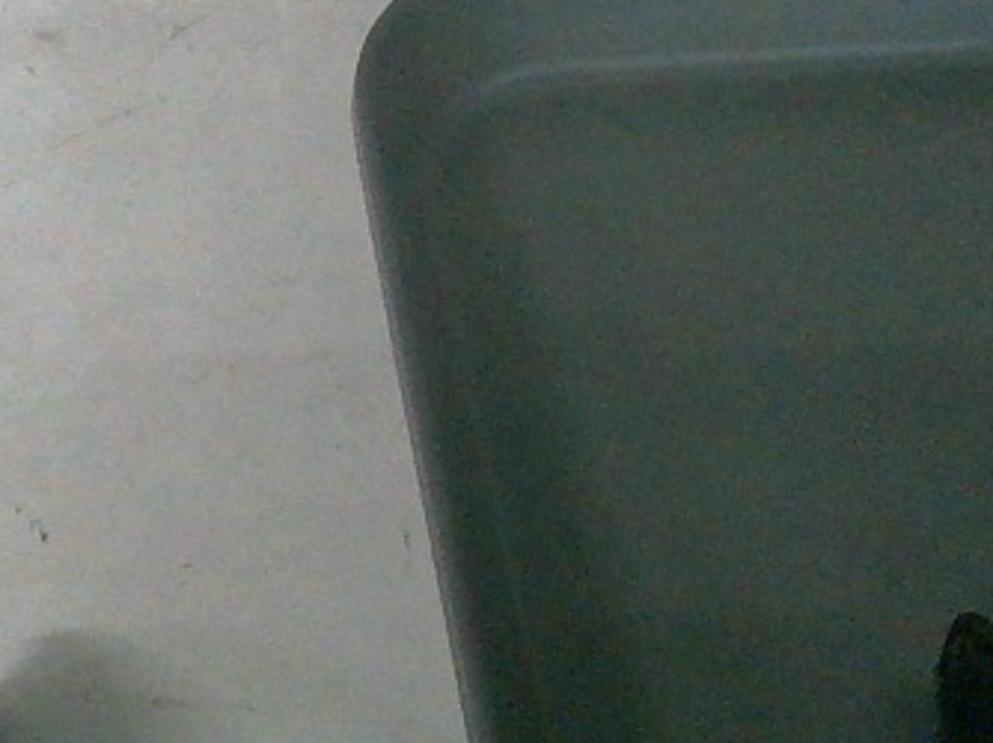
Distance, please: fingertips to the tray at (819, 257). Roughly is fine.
about 3 inches

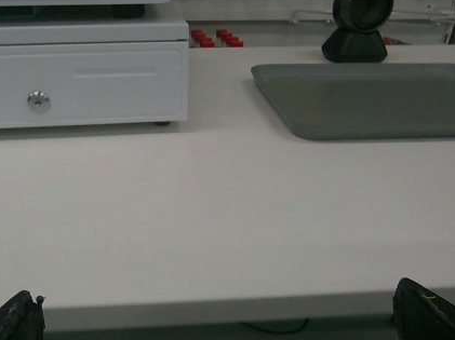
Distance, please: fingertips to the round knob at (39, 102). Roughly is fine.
about 16 inches

